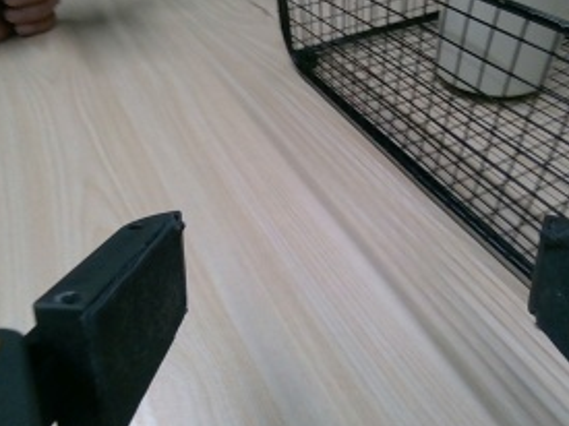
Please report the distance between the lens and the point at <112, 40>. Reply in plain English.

Measured from the camera, the point at <112, 40> is 403 mm away.

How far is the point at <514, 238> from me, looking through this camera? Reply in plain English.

The camera's distance to the point at <514, 238> comes out to 206 mm.

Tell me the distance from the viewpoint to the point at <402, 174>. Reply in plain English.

The range from the camera to the point at <402, 174> is 247 mm.

